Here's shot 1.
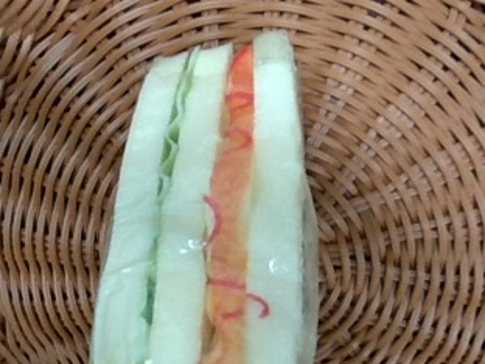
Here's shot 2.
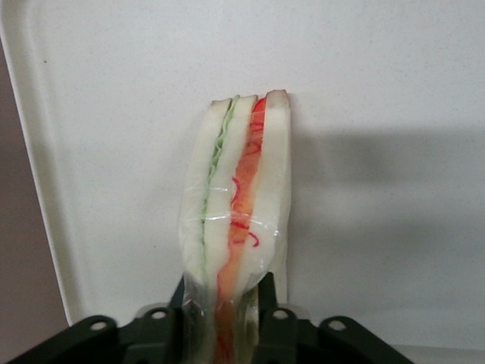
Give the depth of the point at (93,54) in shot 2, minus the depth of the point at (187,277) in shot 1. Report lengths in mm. 59
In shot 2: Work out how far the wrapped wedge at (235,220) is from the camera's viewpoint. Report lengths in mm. 142
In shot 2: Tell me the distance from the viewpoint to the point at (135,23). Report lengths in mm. 193
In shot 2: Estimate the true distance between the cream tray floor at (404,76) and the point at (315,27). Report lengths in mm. 56
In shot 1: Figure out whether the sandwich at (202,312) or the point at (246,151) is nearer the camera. sandwich at (202,312)
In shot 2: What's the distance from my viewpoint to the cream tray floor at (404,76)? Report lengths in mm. 176
